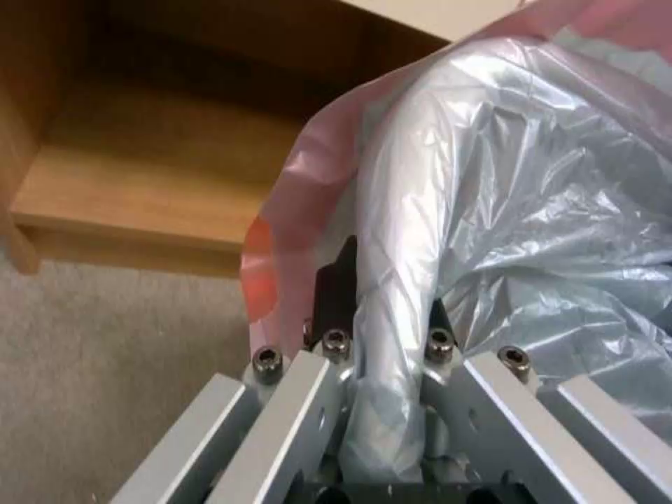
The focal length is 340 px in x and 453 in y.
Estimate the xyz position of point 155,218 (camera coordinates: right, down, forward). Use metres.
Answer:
(-0.178, -0.025, 0.340)

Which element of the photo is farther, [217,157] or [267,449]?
[217,157]

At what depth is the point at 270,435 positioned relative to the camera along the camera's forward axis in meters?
0.071

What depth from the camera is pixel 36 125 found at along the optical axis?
326mm

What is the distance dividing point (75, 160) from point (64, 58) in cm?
9.6

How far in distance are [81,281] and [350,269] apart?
1.180 ft

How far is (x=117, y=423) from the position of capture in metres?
0.312

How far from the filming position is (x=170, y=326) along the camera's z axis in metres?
0.369

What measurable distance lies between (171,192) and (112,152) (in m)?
0.072

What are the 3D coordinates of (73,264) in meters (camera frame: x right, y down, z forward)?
(-0.279, 0.010, 0.364)

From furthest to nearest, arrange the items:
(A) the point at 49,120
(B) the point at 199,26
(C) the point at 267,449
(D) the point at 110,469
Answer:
1. (B) the point at 199,26
2. (A) the point at 49,120
3. (D) the point at 110,469
4. (C) the point at 267,449

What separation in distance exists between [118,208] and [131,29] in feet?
0.876

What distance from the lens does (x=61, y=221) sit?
1.023 feet

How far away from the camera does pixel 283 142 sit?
1.541ft

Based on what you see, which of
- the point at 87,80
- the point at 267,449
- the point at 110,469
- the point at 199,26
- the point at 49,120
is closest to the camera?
the point at 267,449

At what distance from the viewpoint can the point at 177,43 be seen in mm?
503

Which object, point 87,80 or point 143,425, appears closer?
point 143,425

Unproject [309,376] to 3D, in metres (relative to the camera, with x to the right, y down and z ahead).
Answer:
(-0.006, 0.023, 0.084)

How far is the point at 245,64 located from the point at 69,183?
0.959ft

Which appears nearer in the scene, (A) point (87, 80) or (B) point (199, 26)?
(A) point (87, 80)

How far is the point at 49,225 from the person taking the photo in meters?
0.312

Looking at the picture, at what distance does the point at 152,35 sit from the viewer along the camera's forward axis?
492mm

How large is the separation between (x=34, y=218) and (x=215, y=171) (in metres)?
0.168
